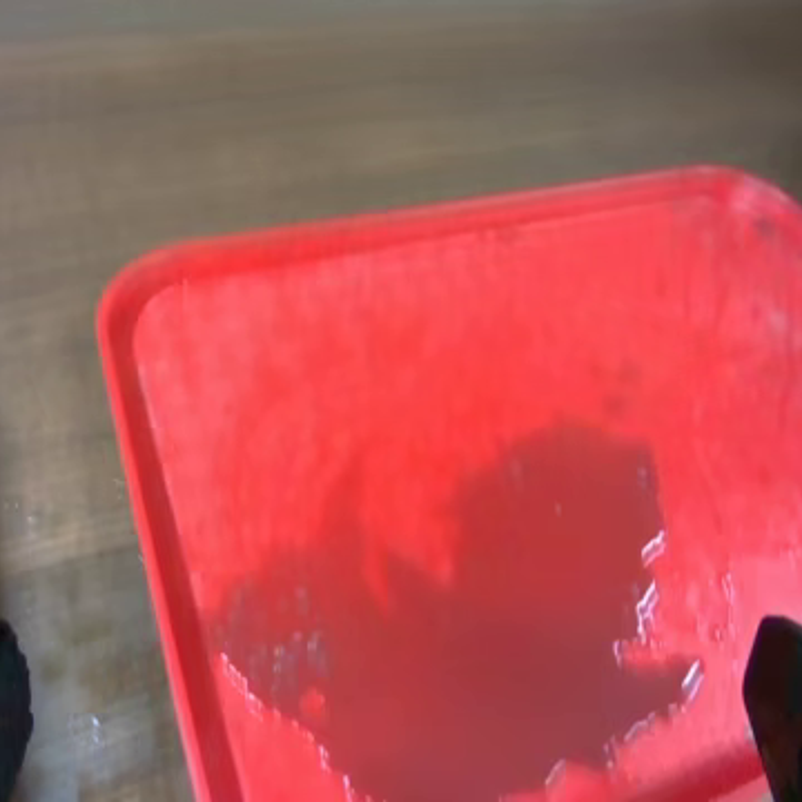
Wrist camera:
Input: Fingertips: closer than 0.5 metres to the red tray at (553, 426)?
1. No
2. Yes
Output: 2
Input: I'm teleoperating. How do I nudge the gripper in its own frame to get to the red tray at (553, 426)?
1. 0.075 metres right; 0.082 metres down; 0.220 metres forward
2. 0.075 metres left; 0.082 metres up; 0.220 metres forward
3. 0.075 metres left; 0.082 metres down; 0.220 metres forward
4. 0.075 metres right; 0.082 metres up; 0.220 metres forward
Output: 1
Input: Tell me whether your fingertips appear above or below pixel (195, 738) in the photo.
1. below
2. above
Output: 2
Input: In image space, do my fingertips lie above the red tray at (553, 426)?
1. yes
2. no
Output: 2
